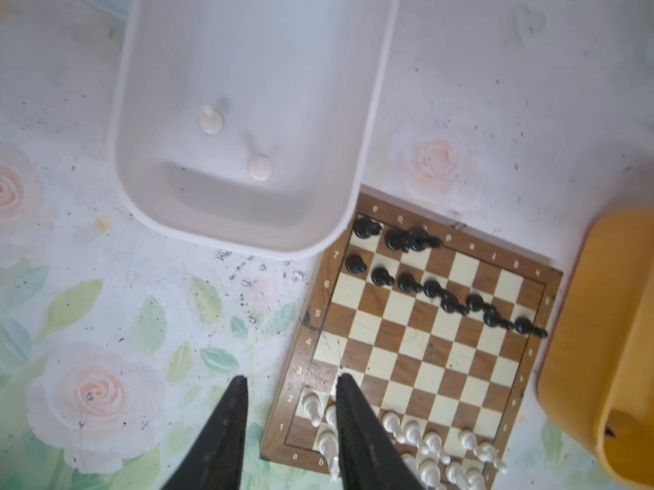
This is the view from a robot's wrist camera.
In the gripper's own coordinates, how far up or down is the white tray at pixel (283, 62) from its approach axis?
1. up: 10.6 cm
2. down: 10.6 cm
1

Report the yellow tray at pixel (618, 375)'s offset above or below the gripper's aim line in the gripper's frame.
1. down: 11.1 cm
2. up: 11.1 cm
1

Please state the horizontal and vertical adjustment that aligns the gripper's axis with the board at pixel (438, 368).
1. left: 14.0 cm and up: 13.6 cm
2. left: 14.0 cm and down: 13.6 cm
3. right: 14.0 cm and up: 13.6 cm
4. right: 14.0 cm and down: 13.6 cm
4

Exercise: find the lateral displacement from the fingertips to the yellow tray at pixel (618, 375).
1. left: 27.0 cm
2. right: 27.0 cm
2

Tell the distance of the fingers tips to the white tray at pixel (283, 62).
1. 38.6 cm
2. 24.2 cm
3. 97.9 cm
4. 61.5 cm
2

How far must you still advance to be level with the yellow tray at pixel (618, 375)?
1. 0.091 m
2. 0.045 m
1

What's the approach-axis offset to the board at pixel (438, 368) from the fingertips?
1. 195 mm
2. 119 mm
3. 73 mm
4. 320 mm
2

